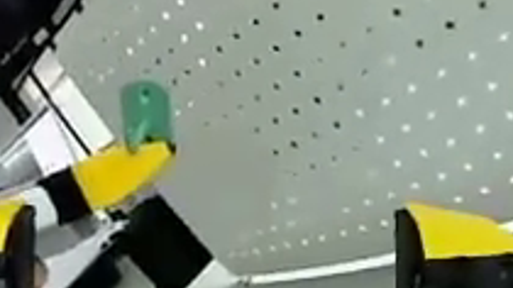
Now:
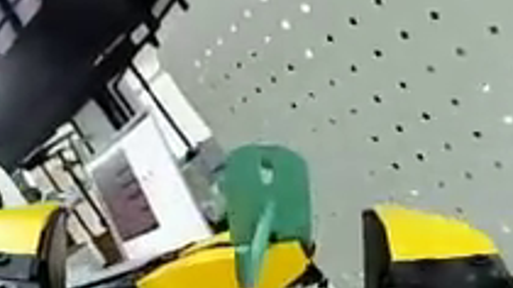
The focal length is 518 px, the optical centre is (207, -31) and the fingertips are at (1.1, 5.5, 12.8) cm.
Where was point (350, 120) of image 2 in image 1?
[237, 115]
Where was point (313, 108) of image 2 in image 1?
[207, 104]
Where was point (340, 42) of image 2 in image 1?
[230, 45]
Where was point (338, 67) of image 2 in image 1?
[227, 68]
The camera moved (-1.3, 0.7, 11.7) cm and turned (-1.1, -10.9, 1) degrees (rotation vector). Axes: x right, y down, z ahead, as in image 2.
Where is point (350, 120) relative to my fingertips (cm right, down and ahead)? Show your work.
In image 1: (237, 115)
Lens distortion: too large to triangulate
Depth ≈ 34.7 cm
Right of the camera ≈ 10.2 cm
Down from the camera ≈ 10.8 cm
Offset = (right, down, depth) − fingertips = (10.2, 10.8, 34.7) − (1.1, 5.5, 12.8) = (9.1, 5.3, 21.9) cm
Would closing now pinch that exact spot? no
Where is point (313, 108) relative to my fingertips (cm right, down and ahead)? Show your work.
In image 1: (207, 104)
Lens distortion: too large to triangulate
Depth ≈ 37.0 cm
Right of the camera ≈ 7.9 cm
Down from the camera ≈ 10.4 cm
Offset = (right, down, depth) − fingertips = (7.9, 10.4, 37.0) − (1.1, 5.5, 12.8) = (6.8, 4.9, 24.2) cm
Would closing now pinch that exact spot? no
